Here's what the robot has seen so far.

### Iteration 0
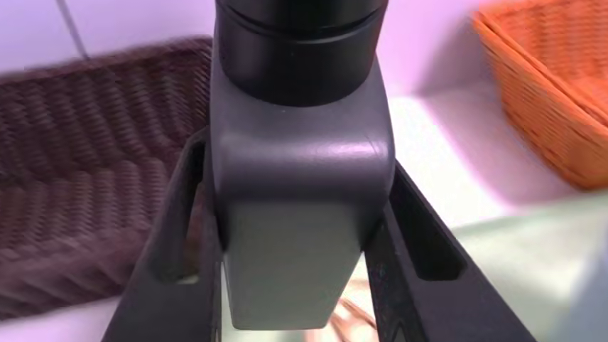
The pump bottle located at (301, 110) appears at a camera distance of 10 centimeters.
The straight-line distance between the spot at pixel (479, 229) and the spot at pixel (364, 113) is 27 centimeters.
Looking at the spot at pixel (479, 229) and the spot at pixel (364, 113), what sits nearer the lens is the spot at pixel (364, 113).

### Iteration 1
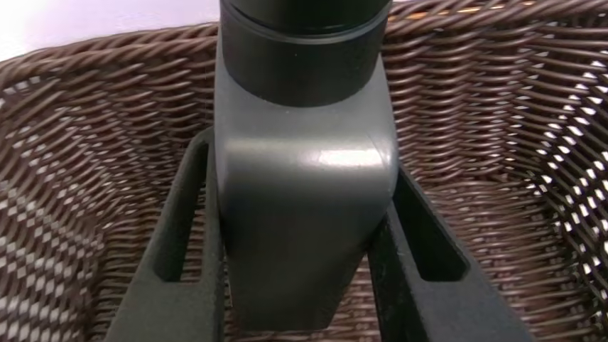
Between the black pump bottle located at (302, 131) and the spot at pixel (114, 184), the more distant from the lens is the spot at pixel (114, 184).
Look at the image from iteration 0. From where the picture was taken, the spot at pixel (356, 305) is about 27 centimeters away.
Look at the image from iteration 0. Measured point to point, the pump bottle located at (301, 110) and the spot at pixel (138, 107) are 32 centimeters apart.
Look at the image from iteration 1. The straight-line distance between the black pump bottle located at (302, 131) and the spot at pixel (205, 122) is 15 centimeters.
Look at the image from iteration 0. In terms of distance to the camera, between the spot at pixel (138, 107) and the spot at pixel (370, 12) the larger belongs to the spot at pixel (138, 107).
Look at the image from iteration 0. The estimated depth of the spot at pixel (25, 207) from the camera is 38 centimeters.
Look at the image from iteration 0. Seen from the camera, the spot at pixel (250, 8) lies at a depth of 8 centimeters.
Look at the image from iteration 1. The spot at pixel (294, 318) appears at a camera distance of 14 centimeters.
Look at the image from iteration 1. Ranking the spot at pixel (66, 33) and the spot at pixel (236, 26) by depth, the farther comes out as the spot at pixel (66, 33).
